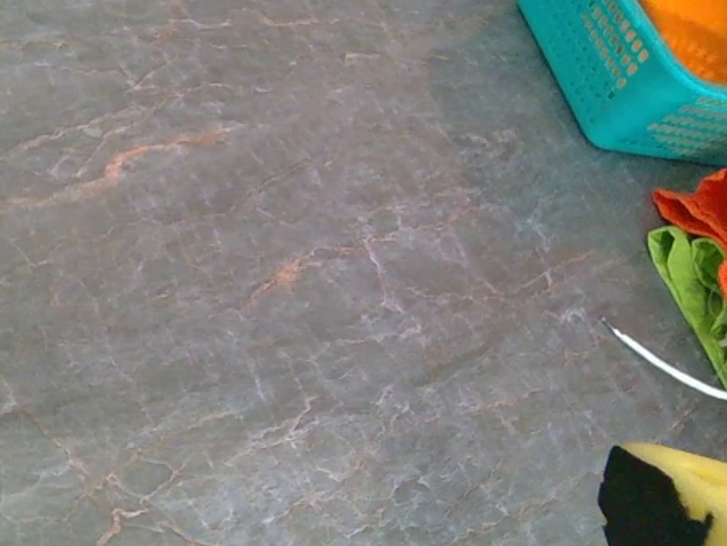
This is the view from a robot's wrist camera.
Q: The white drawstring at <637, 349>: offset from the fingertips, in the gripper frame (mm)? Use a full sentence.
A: The gripper should go 237 millimeters right, 176 millimeters down and 286 millimeters forward.
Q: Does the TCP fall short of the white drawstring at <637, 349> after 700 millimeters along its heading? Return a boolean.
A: False
